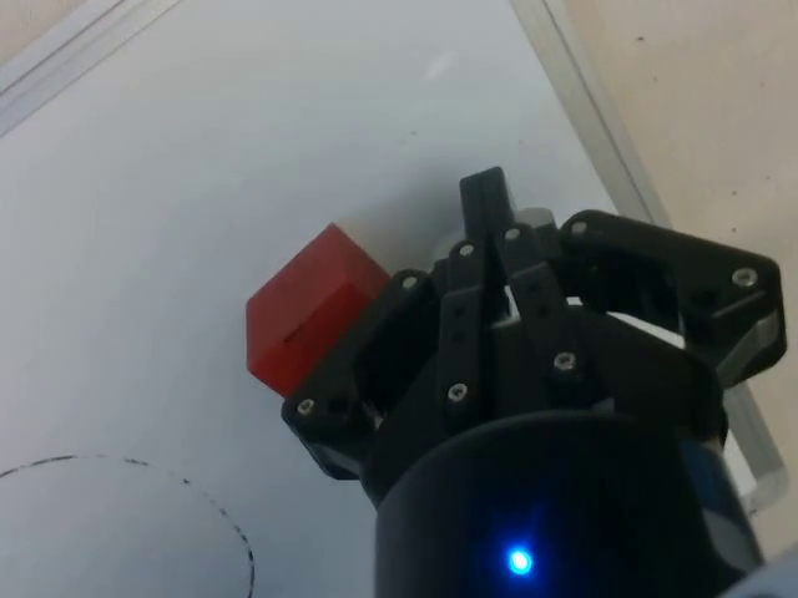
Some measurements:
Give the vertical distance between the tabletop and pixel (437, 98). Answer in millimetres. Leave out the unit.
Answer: 0
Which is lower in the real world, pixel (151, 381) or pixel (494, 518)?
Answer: pixel (151, 381)
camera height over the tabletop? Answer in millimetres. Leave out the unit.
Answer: 274
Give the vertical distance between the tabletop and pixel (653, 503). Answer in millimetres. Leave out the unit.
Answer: 202
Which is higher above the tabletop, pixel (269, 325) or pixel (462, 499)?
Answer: pixel (462, 499)
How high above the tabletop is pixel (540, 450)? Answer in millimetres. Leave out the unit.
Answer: 189
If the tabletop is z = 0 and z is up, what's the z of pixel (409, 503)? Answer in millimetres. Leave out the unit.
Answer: 184
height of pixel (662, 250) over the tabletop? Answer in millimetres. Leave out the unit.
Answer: 134
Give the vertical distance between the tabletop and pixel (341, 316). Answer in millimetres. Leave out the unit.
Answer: 54
